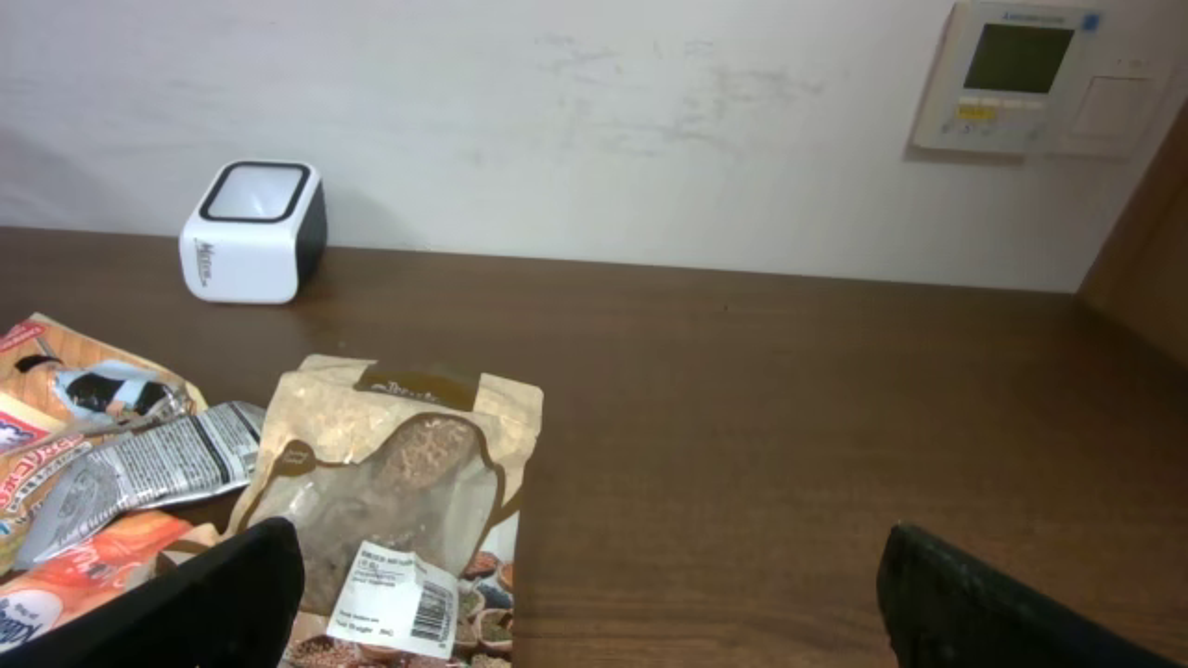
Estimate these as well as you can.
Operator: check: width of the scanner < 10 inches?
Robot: Yep
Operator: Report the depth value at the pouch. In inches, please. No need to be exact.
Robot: The depth is 12 inches.
